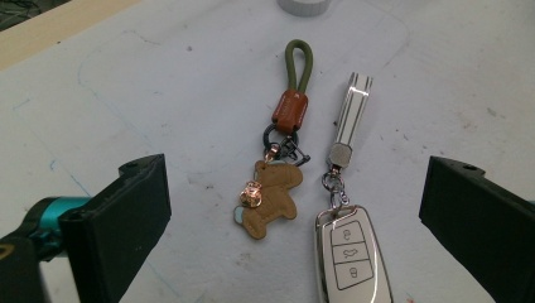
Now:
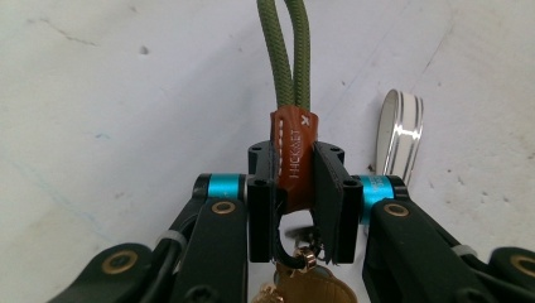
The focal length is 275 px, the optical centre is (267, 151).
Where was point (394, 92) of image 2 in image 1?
[352, 73]
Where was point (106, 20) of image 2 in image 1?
[169, 32]
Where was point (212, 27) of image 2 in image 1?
[234, 37]
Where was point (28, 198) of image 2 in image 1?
[111, 123]
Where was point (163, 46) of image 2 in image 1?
[202, 46]
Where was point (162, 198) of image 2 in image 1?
[190, 129]
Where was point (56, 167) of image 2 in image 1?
[129, 107]
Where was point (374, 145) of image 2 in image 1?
[339, 110]
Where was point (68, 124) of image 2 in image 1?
[139, 85]
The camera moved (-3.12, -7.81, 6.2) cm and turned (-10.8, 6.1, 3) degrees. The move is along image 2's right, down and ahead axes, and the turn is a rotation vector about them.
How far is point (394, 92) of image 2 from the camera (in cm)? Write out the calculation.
In image 1: (352, 73)
Lens distortion: small
Without the rotation = (352, 73) rotated by (10.8, -6.1, -3) degrees = (320, 12)
Parallax in y = 12 − 92 = -80 px
Pixels from centre = 12 − 151 = -139 px
Depth = (focal length × move down − pixels from centre × move ahead) / parallax = (275 × (-7.81) − (-139) × 6.2) / (-80) = (-2147.75 − (-861.8)) / (-80) = -1285.95 / (-80) = 16.1 cm
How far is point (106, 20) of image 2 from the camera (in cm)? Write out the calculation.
In image 1: (169, 32)
Lens distortion: small
Without the rotation = (169, 32) rotated by (10.8, -6.1, -3) degrees = (112, -37)
Parallax in y = -37 − 20 = -57 px
Pixels from centre = -37 − 151 = -188 px
Depth = (focal length × move down − pixels from centre × move ahead) / parallax = (275 × (-7.81) − (-188) × 6.2) / (-57) = (-2147.75 − (-1165.6)) / (-57) = -982.15 / (-57) = 17.2 cm
